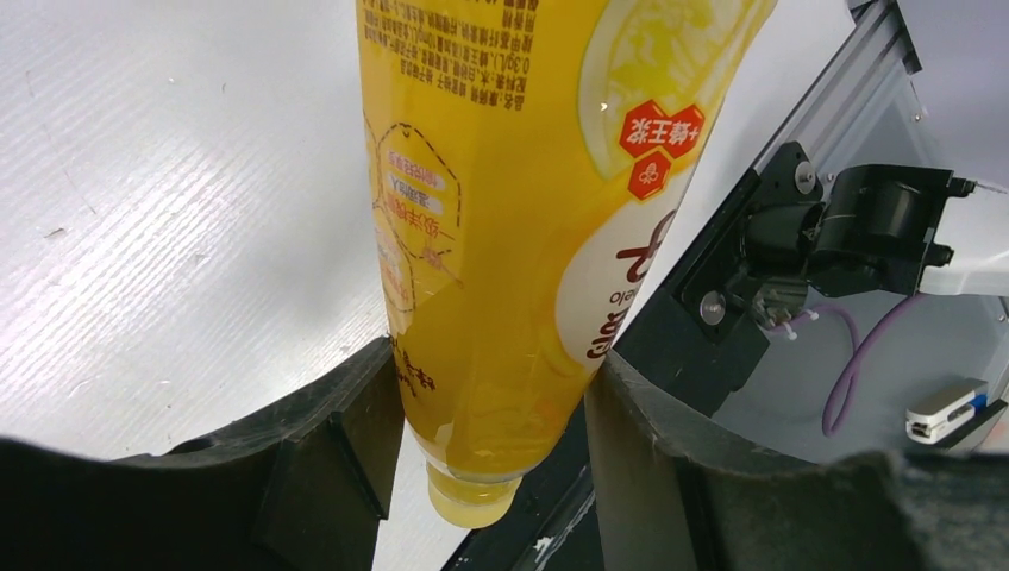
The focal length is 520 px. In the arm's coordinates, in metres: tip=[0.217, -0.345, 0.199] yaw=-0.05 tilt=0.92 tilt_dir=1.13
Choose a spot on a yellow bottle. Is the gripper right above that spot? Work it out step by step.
Yellow bottle: pixel (544, 100)
Going straight down, the gripper lands at: (370, 300)
Error right in the picture ≈ -0.028 m (as if seen from straight overhead; perspective puts the point's pixel right of the landing spot)
Error up in the picture ≈ 0.046 m
Picture right, in the arm's axes = (cos(yaw), sin(yaw)) = (cos(-0.05), sin(-0.05)) = (0.999, -0.050)
Picture up, in the arm's axes = (-sin(yaw), cos(yaw)) = (0.050, 0.999)
Move = error right × picture right + error up × picture up = -0.028 × (0.999, -0.050) + 0.046 × (0.050, 0.999) = (-0.026, 0.047) m
Goal = tip + move = (0.217, -0.345) + (-0.026, 0.047) = (0.191, -0.298) m
Length of the move = √((-0.026)² + 0.047²) = 0.054 m
Lined up (within 0.02 m)? 0.054 ≥ 0.02, so no
